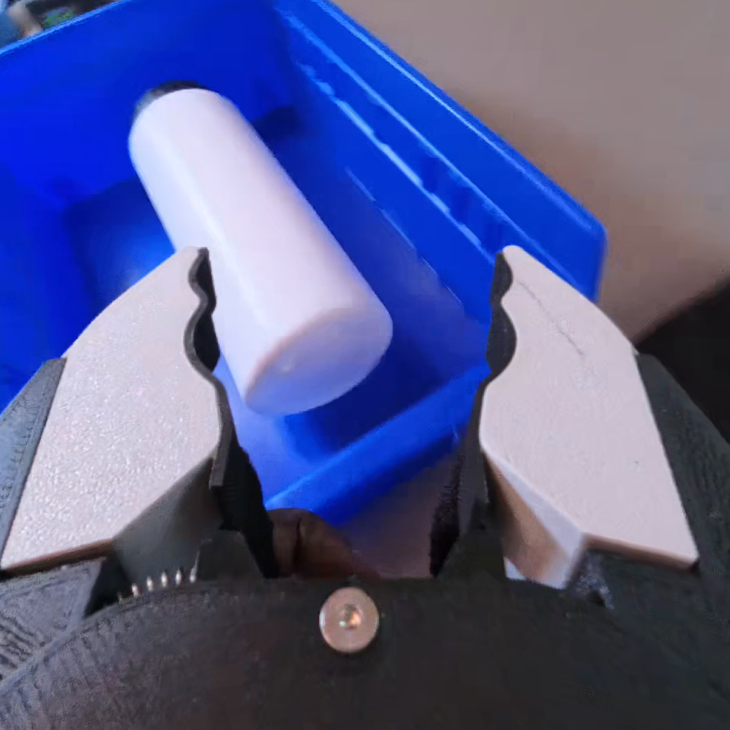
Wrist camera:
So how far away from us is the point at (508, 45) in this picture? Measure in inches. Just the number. 13.6
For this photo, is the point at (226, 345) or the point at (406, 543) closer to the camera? point at (226, 345)
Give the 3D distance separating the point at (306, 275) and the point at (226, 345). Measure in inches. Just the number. 1.6
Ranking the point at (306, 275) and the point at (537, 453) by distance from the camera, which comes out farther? point at (306, 275)
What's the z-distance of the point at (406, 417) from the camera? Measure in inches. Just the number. 7.4
